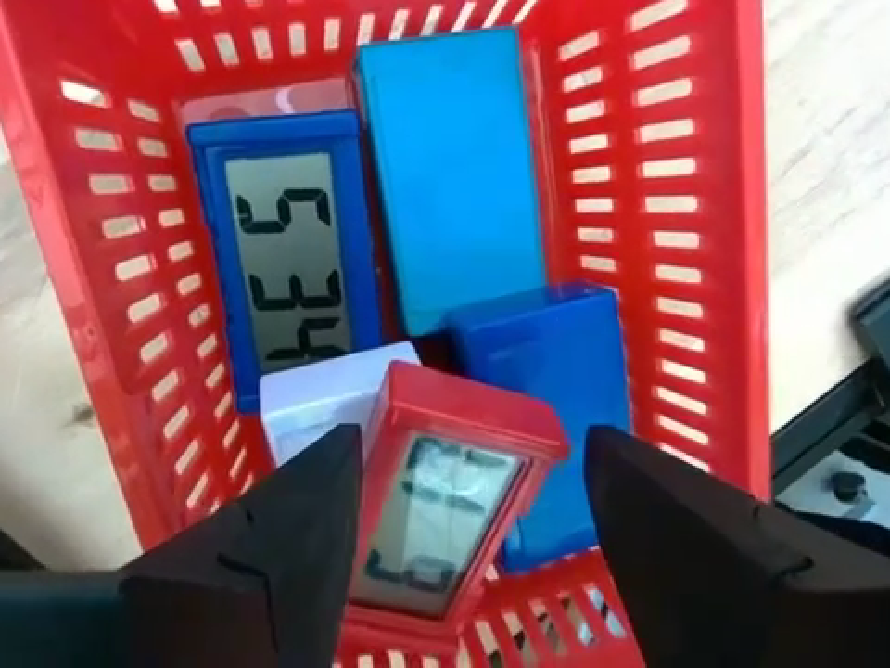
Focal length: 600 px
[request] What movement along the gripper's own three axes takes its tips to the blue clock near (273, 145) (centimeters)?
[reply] 4.3 left, 5.0 up, 4.9 forward
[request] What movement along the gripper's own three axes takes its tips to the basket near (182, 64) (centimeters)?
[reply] 6.3 left, 6.8 up, 5.2 forward
